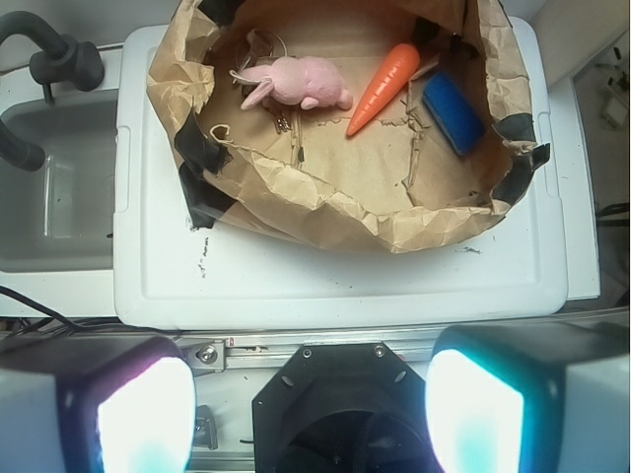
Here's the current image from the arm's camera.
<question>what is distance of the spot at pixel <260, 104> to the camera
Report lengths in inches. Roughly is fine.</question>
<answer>Approximately 12in</answer>
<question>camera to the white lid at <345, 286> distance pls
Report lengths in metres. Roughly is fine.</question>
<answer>Approximately 0.29m</answer>
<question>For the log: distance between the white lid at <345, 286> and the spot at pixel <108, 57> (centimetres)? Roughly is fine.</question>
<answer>Approximately 34cm</answer>
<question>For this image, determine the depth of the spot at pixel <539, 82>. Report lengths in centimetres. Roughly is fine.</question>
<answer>Approximately 29cm</answer>
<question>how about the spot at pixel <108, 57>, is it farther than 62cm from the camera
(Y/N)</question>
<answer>N</answer>
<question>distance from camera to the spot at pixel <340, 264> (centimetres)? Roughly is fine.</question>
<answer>Approximately 29cm</answer>
